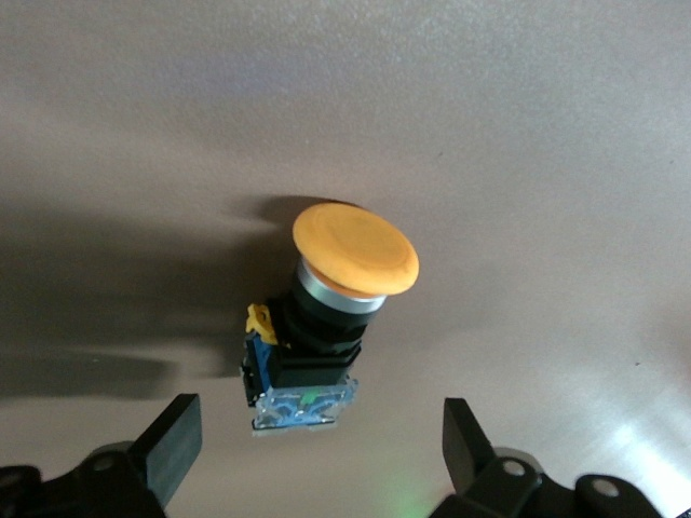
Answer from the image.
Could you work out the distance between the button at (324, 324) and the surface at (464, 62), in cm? ~8.6 cm
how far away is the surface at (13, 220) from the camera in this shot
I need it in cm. ~10.4 cm
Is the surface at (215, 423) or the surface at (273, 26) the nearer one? the surface at (273, 26)
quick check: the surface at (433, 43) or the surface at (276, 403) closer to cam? the surface at (433, 43)
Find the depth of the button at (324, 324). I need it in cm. ~12.4 cm
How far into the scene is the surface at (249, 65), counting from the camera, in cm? ~10.1 cm
